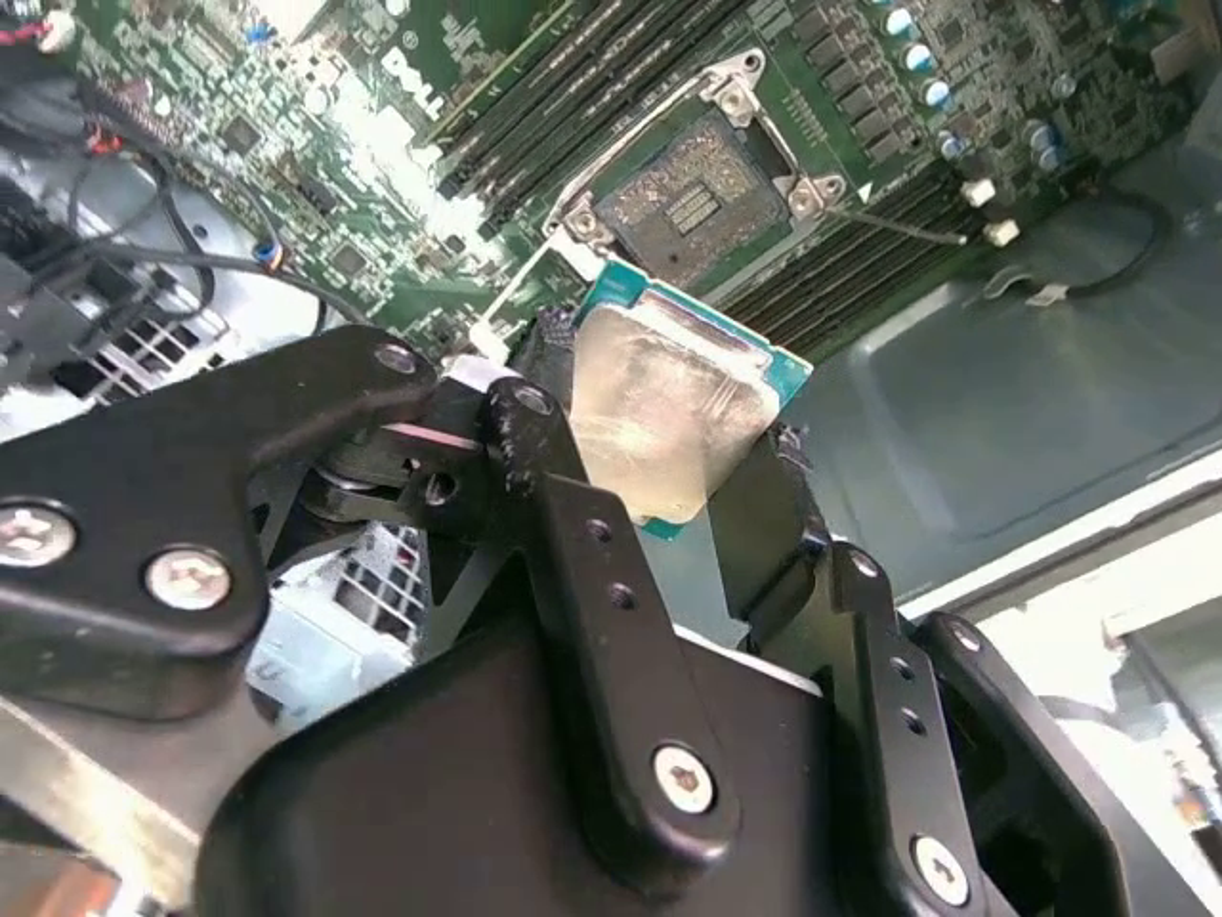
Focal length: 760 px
the chip seen at (701, 199) measured width (millimetres) = 58
3D distance between the motherboard seen at (799, 161) and the chip seen at (701, 199) (millimetres) = 38
